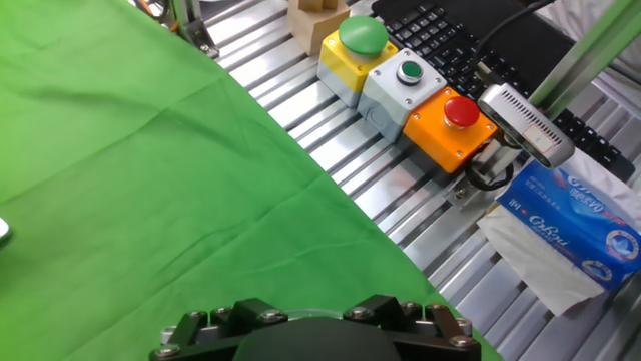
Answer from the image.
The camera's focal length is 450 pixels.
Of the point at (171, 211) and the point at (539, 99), the point at (539, 99) is higher.
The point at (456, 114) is 83 mm above the work surface.
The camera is 473 mm above the work surface.
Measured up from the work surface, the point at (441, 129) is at 65 mm.
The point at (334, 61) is 53 mm above the work surface.
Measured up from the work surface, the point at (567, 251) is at 59 mm.
